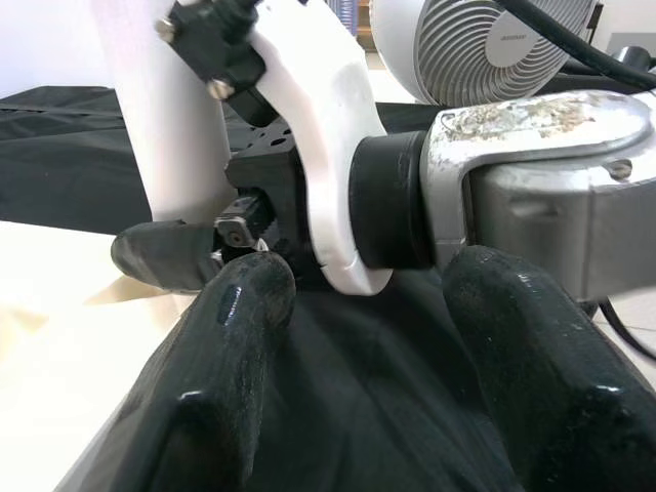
pixel (182, 146) depth value	138mm
farther from lens, pixel (569, 196) or pixel (240, 241)	Pixel (240, 241)
camera-nearest of pixel (346, 334) and pixel (342, 40)	Pixel (342, 40)
pixel (429, 392) camera depth	181mm
camera-to-pixel (345, 350) distance	200mm
